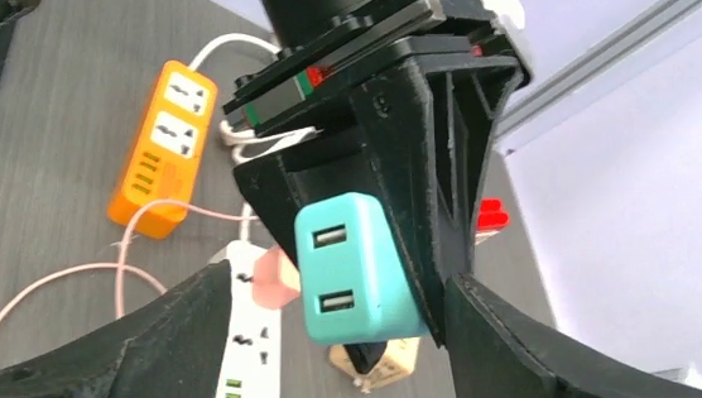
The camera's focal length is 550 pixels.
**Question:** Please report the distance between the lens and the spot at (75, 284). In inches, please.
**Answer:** 14 inches

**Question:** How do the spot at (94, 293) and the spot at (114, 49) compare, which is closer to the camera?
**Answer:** the spot at (94, 293)

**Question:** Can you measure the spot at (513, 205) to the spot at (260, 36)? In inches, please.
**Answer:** 19 inches

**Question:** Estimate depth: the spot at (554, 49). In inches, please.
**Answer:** 33 inches

